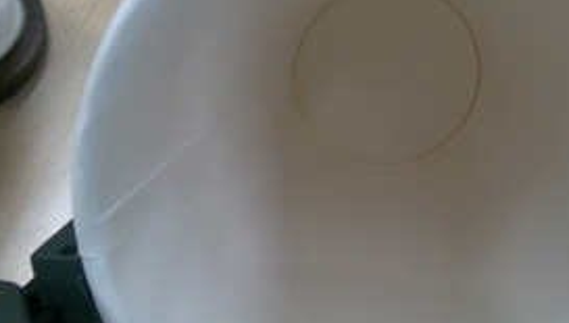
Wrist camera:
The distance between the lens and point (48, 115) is 0.210 m.
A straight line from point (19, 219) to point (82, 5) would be 0.118 m long.
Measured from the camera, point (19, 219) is 0.186 m away.
